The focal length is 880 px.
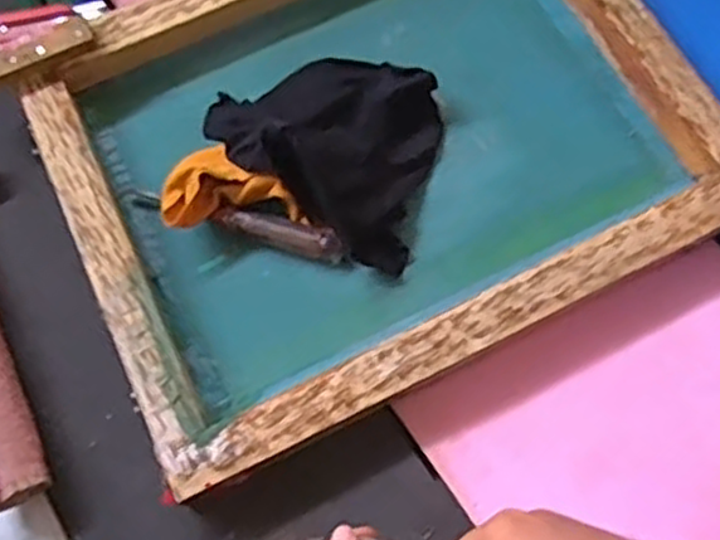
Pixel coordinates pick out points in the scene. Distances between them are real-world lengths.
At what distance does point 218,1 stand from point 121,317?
0.264m

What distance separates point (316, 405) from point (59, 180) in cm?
25.2

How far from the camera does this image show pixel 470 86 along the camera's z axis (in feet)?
2.325

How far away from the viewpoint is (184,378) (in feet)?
1.958

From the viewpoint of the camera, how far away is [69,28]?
0.666 meters

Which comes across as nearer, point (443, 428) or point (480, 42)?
point (443, 428)

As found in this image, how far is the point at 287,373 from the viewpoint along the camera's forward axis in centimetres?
64.3

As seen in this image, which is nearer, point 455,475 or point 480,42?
point 455,475

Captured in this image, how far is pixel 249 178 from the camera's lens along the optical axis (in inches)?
25.48

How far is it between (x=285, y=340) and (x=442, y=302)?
119mm

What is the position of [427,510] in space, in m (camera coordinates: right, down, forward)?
(0.045, 0.160, 0.595)

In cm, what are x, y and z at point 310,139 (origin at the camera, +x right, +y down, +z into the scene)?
(-3.5, -9.3, 61.9)

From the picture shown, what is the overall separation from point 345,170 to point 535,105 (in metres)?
0.184

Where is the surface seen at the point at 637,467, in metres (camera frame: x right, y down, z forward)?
(0.186, 0.132, 0.597)

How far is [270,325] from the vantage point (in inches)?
25.72

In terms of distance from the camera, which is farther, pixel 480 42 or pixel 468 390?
pixel 480 42

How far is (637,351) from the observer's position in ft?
2.038

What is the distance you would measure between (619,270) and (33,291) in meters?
0.421

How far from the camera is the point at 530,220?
26.34 inches

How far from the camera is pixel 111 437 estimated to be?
614 mm

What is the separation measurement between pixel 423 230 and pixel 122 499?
285 millimetres
